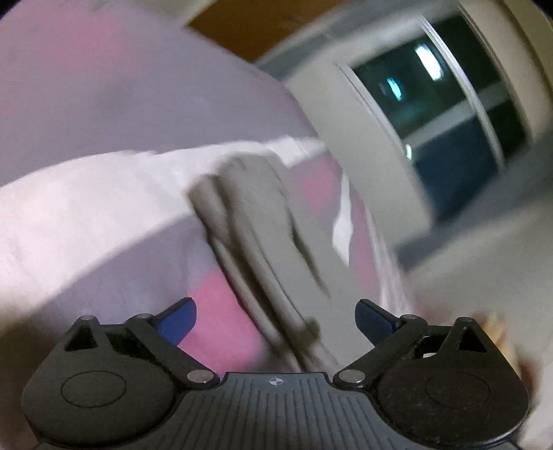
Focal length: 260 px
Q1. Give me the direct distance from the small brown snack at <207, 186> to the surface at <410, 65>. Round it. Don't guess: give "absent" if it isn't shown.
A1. absent

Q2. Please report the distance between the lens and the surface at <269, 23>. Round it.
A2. About 155 cm.

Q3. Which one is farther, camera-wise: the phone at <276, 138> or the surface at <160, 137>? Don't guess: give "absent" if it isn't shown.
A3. absent

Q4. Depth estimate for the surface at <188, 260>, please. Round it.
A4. About 16 cm.

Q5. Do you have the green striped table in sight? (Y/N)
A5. N.

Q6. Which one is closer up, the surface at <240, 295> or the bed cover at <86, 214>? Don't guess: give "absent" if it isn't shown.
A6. The bed cover at <86, 214>.

